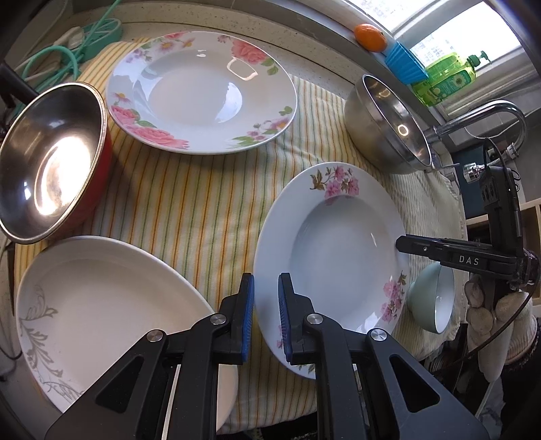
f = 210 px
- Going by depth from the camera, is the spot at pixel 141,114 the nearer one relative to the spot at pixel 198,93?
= yes
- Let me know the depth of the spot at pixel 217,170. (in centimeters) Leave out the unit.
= 16.2
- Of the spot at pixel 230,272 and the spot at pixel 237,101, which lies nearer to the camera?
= spot at pixel 230,272
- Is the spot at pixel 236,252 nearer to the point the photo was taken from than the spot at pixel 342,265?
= yes
